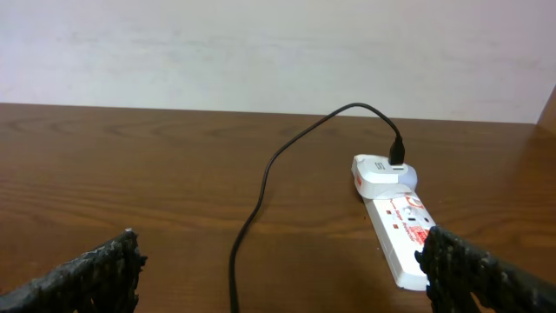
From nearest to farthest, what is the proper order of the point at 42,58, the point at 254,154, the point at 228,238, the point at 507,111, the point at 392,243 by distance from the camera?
the point at 392,243 < the point at 228,238 < the point at 254,154 < the point at 42,58 < the point at 507,111

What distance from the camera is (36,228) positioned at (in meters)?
0.318

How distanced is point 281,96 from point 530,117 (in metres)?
0.545

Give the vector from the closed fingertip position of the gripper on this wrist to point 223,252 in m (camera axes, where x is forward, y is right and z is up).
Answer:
(0.199, -0.054, -0.067)

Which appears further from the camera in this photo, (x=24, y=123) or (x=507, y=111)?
(x=507, y=111)

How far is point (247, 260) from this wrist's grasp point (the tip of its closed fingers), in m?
0.207

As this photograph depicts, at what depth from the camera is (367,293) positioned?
0.257 metres

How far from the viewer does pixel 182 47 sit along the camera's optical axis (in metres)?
0.544

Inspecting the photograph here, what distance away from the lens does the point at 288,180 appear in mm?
404

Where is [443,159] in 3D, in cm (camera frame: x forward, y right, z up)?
(45.5, 27.3, -0.7)

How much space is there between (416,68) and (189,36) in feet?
1.476

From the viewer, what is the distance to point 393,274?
0.270m

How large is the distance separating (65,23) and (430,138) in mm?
713

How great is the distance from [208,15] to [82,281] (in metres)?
0.542

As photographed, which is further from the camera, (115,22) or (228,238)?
(115,22)

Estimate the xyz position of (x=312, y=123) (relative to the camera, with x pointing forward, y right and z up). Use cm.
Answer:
(56.5, 7.4, 6.2)

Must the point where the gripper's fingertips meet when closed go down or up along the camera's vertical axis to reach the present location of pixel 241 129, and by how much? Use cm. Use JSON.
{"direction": "up", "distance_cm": 8.3}

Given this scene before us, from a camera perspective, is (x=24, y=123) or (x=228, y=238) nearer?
(x=228, y=238)

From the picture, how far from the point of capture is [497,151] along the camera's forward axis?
47.9cm

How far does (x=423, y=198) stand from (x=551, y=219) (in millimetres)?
148

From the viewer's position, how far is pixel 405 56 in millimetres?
550

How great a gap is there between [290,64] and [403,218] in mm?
377

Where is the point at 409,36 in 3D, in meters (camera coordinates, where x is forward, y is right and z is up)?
(0.532, 0.255, 0.225)

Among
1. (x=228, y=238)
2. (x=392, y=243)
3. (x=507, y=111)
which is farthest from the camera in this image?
(x=507, y=111)

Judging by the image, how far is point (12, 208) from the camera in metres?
0.346

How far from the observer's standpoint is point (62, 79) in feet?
1.898

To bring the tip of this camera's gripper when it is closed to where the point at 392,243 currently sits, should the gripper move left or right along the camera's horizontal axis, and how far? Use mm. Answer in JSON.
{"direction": "right", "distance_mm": 117}
